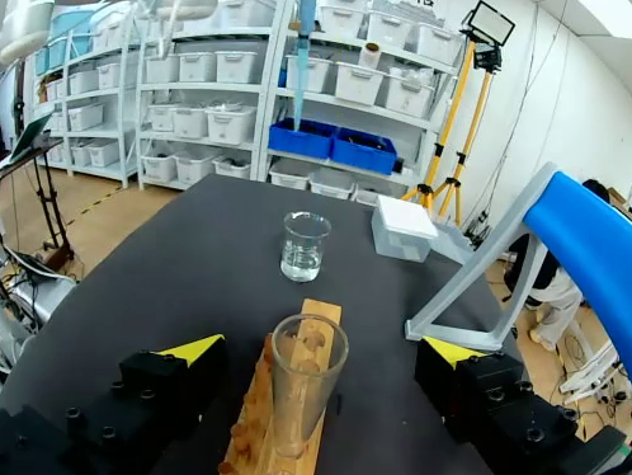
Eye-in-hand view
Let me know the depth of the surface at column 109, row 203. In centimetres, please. About 181 cm
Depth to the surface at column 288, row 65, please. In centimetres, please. About 147 cm
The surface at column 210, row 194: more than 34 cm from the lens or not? Yes
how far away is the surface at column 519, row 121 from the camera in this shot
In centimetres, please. About 172 cm
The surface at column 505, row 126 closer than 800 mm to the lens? No
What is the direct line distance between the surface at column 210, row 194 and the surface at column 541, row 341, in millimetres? About 2077 mm
